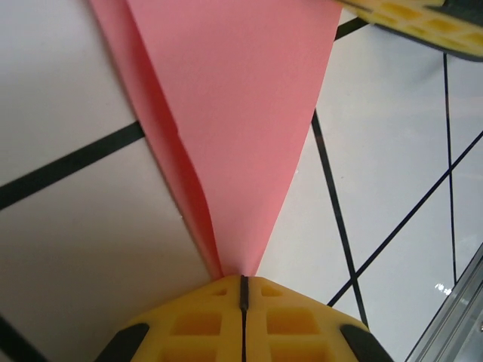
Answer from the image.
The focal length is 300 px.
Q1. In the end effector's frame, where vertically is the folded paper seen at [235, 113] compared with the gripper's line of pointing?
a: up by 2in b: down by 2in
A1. a

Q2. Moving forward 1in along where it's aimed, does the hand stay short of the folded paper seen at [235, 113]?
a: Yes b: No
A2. b

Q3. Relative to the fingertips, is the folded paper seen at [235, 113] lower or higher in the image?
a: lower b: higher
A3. b

